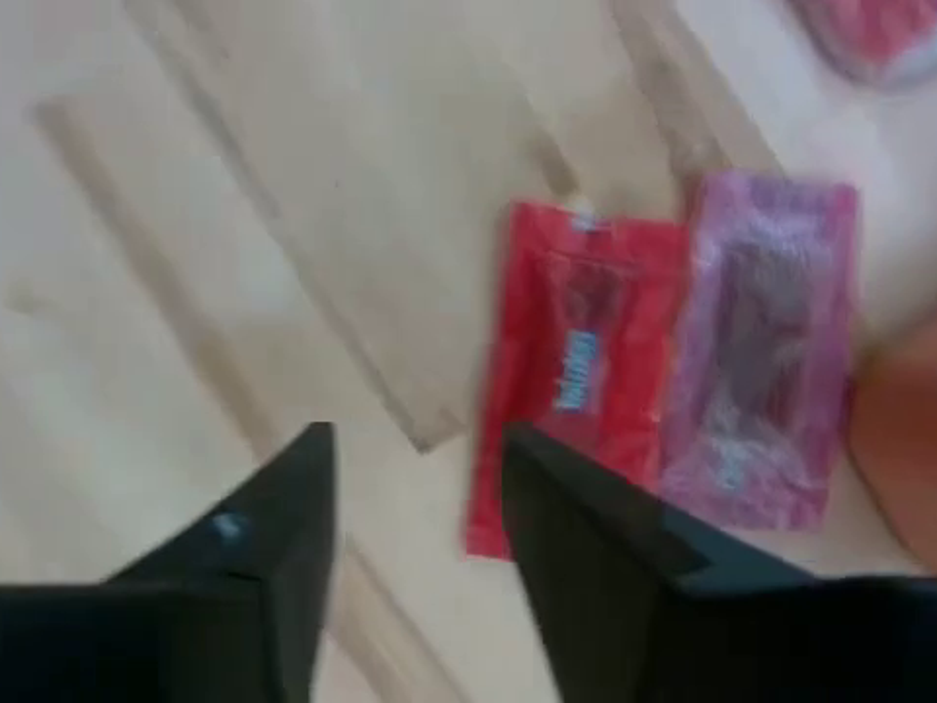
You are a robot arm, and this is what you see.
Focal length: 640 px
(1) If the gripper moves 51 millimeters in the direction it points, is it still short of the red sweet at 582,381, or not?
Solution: yes
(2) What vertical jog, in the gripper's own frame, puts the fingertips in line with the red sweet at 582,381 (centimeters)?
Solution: down: 2.3 centimeters
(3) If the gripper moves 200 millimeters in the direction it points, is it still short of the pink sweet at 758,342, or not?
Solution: no
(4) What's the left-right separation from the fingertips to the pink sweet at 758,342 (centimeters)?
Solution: right: 11.0 centimeters
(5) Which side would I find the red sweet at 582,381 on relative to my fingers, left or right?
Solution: right
